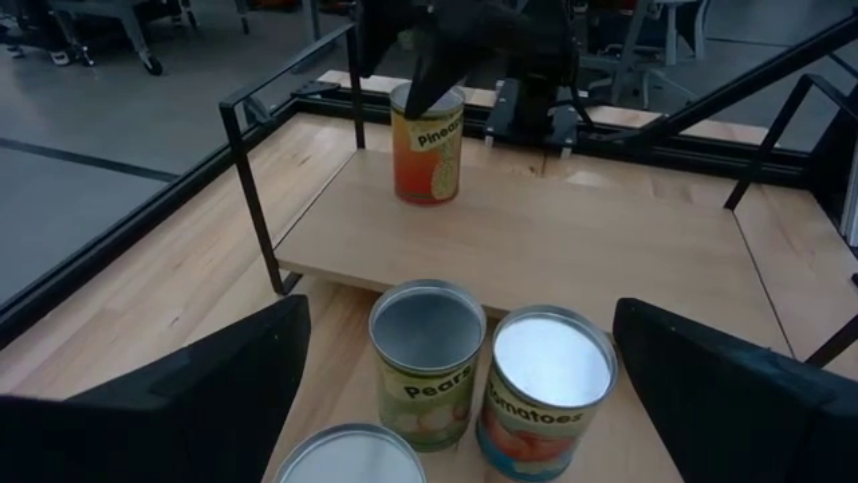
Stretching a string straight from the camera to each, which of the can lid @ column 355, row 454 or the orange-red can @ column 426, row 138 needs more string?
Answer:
The orange-red can.
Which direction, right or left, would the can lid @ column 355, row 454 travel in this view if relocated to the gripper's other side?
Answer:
Right.
